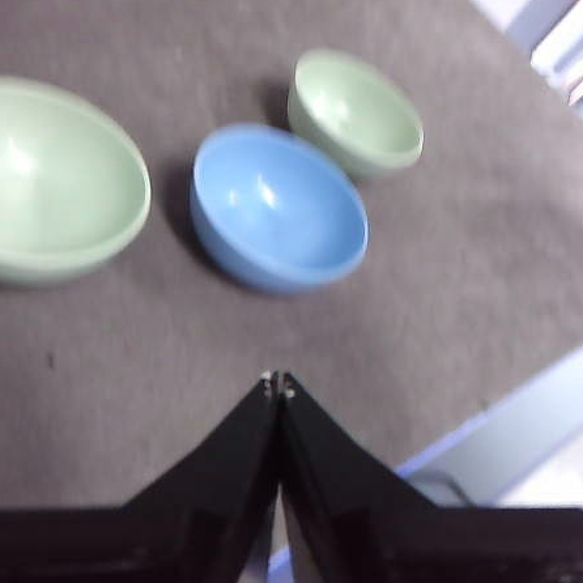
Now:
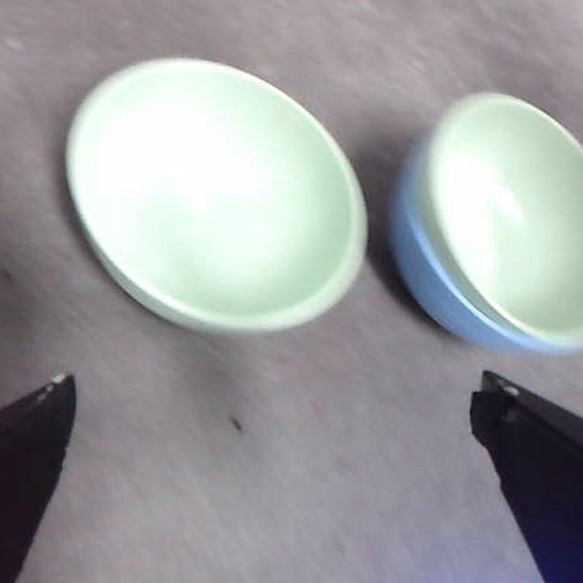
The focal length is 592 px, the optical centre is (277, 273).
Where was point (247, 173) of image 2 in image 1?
[55, 168]
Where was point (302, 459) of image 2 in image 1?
[112, 387]
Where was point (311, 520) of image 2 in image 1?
[120, 432]
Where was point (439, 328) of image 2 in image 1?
[232, 283]
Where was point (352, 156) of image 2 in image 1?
[157, 160]
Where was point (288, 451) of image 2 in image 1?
[98, 381]
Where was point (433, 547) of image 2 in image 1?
hidden
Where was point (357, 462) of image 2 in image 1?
[162, 387]
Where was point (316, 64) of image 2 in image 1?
[123, 91]
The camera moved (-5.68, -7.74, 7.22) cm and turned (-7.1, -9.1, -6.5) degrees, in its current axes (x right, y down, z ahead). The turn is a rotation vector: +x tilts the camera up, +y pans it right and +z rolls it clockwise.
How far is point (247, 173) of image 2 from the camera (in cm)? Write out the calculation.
Match in image 1: (55, 168)
Lens distortion: small
Corrected for the turn = (55, 168) rotated by (7.1, 9.1, 6.5) degrees = (169, 77)
Disparity in y = 77 - 173 = -96 px
Pixels from centre = 77 - 273 = -196 px
Depth = (focal length * move down - pixels from centre * move ahead) / disparity = (592 * (-7.74) - (-196) * 7.22) / (-96) = (-4582.08 - (-1415.12)) / (-96) = -3166.96 / (-96) = 33.0 cm
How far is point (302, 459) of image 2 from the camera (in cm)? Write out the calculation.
Match in image 1: (112, 387)
Lens distortion: small
Corrected for the turn = (112, 387) rotated by (7.1, 9.1, 6.5) degrees = (204, 297)
Disparity in y = 297 - 459 = -162 px
Pixels from centre = 297 - 273 = 24 px
Depth = (focal length * move down - pixels from centre * move ahead) / disparity = (592 * (-7.74) - 24 * 7.22) / (-162) = (-4582.08 - 173.28) / (-162) = -4755.36 / (-162) = 29.4 cm
